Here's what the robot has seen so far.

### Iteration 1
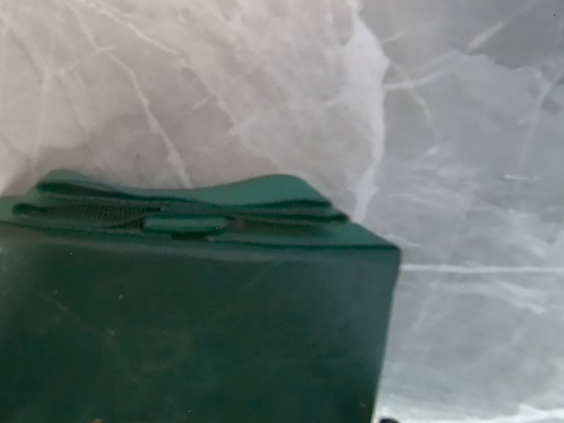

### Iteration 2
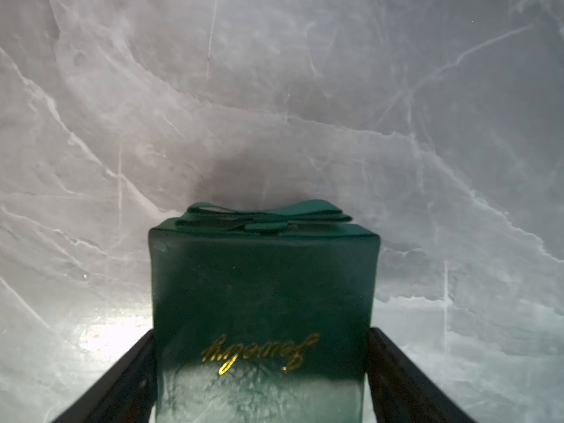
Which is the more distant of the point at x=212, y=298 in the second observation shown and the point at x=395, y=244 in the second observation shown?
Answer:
the point at x=395, y=244 in the second observation shown
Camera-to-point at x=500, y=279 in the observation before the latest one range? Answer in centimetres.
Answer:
12.9 cm
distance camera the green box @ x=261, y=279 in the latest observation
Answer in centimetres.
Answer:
8.4 cm
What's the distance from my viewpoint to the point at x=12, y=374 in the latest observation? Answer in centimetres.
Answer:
11.1 cm
